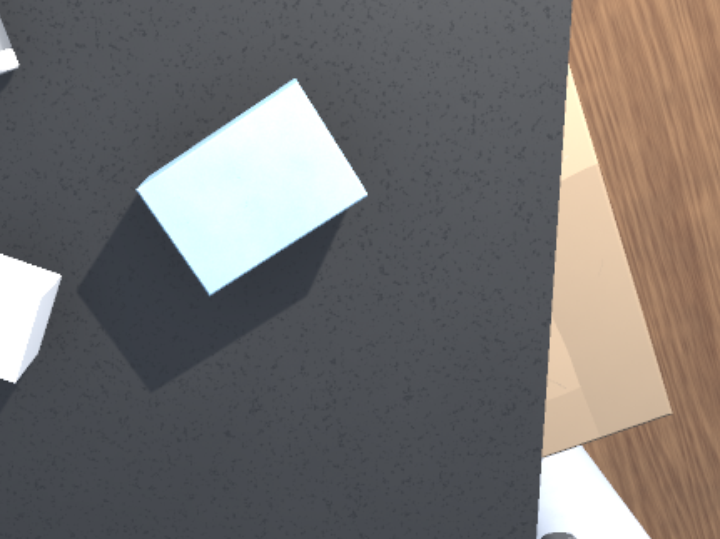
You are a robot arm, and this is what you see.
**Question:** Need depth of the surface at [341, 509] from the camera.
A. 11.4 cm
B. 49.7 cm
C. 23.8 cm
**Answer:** B

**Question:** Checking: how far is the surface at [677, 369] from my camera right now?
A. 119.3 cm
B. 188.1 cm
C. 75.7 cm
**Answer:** A

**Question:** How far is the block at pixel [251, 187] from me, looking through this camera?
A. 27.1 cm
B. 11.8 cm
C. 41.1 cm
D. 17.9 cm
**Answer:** C

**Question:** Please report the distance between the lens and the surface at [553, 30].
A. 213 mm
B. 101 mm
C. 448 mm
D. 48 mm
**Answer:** C

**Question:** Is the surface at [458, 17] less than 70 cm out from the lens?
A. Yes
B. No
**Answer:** A

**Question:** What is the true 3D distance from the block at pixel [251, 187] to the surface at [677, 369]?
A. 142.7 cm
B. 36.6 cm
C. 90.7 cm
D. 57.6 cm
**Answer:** C

